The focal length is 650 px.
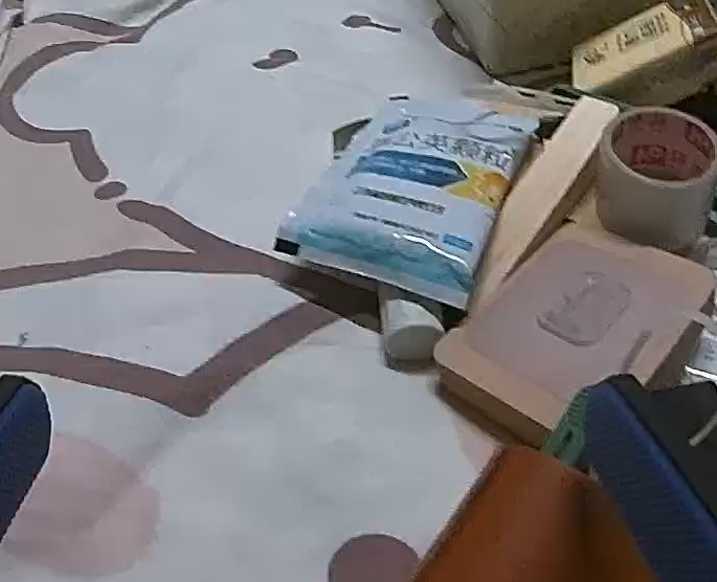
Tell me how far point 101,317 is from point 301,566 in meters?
0.110

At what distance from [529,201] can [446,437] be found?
0.086m

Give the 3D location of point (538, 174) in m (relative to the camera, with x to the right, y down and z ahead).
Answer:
(0.064, -0.040, 0.219)

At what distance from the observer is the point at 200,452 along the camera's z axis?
180mm

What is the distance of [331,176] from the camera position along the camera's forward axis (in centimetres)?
23.2

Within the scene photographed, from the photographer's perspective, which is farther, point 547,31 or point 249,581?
point 547,31

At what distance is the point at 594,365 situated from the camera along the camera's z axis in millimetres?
168

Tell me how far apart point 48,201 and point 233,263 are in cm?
9.5

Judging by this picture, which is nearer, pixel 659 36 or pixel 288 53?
pixel 659 36

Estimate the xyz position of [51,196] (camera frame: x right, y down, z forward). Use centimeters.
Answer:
(-13.3, -3.9, 25.5)

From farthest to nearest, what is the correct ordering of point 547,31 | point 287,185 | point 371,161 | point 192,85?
point 192,85 → point 547,31 → point 287,185 → point 371,161

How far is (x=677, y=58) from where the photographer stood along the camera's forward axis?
0.228 meters

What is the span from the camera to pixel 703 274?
17.7cm

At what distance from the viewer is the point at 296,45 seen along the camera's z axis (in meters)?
0.350

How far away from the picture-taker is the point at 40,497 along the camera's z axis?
16.3cm

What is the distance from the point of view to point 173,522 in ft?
0.538

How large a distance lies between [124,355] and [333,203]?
8.7 cm

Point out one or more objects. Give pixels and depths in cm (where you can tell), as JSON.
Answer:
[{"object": "tape roll", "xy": [658, 174]}, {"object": "blue-white sachet", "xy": [407, 195], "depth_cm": 21.3}]
